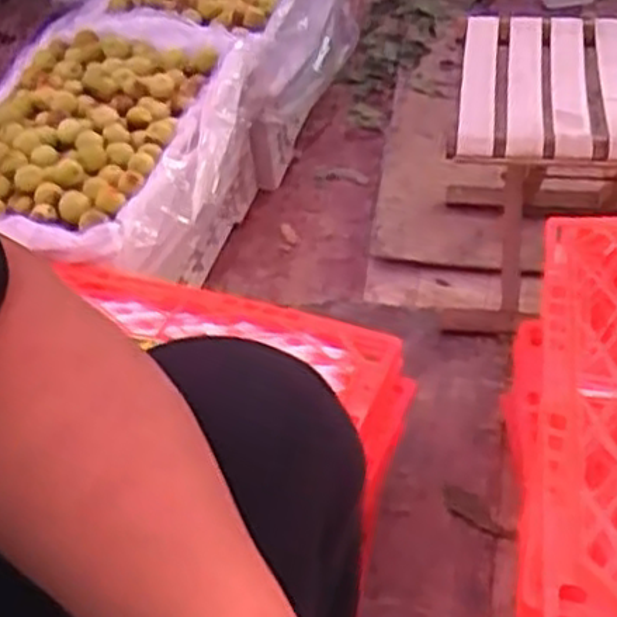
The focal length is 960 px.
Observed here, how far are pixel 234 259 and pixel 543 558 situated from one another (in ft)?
2.655

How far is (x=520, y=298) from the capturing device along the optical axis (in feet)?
4.060

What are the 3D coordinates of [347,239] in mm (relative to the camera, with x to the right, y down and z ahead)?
(55, -96, 1337)

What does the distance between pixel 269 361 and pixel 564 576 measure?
0.265 m

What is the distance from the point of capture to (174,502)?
332 mm

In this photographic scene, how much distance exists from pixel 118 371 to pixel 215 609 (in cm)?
11.2

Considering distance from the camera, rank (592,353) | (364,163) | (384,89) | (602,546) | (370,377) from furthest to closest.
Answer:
(384,89)
(364,163)
(370,377)
(592,353)
(602,546)

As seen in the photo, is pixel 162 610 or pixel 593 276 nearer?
pixel 162 610

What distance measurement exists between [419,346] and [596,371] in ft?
1.418

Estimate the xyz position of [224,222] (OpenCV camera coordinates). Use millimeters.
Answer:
(-121, -123, 1371)

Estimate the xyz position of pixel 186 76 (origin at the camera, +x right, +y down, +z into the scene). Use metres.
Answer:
(-0.162, -0.307, 1.256)

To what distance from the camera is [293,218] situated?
4.665 feet

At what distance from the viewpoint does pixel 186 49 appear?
1299 mm

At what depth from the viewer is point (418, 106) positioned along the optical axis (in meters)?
1.585

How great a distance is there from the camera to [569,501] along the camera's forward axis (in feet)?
2.178

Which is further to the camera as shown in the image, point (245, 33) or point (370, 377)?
point (245, 33)

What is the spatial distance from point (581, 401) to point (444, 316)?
448 millimetres

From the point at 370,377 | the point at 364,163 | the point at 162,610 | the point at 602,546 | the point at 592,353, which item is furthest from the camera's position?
the point at 364,163

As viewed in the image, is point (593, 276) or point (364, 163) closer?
point (593, 276)

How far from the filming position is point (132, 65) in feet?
4.254

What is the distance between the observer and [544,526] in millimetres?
661

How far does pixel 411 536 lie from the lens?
3.224 ft

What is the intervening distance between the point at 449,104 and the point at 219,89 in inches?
18.68
